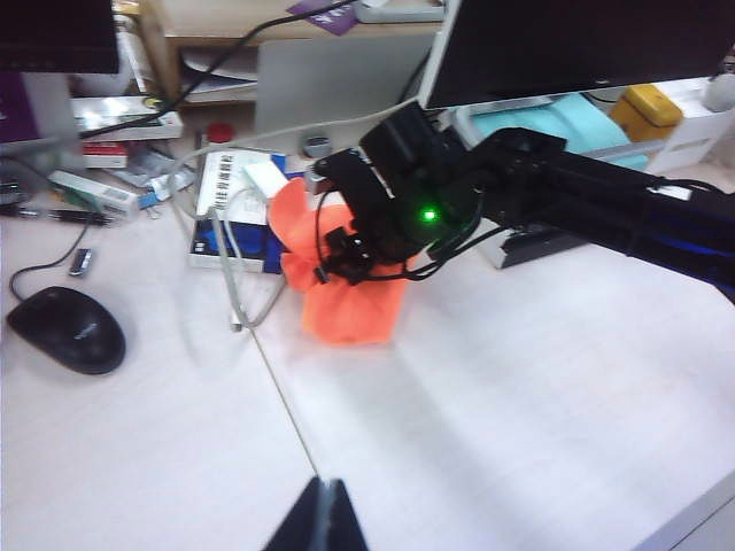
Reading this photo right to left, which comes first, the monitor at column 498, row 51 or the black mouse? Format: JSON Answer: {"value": "the monitor"}
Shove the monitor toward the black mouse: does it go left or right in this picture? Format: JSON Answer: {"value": "left"}
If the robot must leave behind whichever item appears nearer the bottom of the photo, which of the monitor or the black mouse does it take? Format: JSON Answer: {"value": "the monitor"}
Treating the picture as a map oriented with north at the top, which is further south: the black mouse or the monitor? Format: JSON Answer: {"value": "the black mouse"}
